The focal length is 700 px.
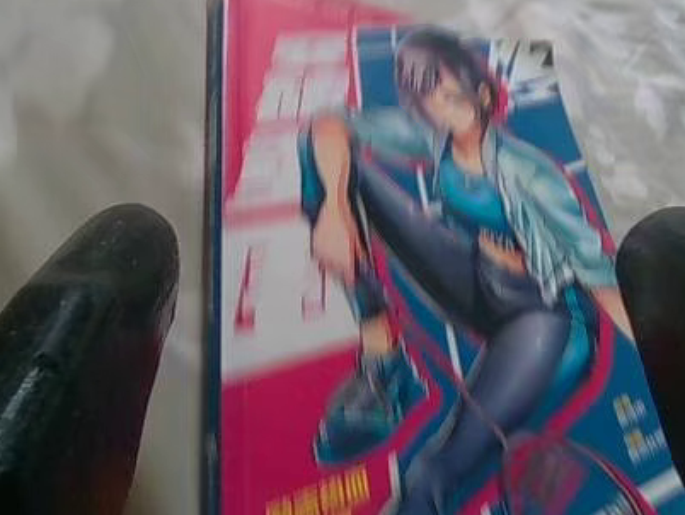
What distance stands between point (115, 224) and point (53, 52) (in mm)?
134

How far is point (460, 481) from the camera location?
0.606 feet

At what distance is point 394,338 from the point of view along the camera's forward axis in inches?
7.77

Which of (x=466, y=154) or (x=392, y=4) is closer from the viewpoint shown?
(x=466, y=154)

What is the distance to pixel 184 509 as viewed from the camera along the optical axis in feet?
0.532

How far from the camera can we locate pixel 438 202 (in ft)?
0.754

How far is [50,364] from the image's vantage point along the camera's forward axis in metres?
0.065

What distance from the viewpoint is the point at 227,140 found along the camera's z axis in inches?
8.16

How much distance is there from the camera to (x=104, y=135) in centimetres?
19.4

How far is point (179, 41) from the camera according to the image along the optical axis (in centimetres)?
22.2

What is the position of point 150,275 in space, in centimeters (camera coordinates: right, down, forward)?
(-2.5, 0.2, 8.9)

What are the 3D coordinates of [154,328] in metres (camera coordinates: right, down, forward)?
(-0.025, 0.009, 0.092)

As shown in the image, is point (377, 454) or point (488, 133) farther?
point (488, 133)

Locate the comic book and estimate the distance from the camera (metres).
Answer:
(431,352), 0.200 metres

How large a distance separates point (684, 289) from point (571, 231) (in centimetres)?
16.9

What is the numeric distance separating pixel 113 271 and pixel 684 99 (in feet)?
1.154

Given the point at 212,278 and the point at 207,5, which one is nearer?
the point at 212,278

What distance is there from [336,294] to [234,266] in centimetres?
3.0
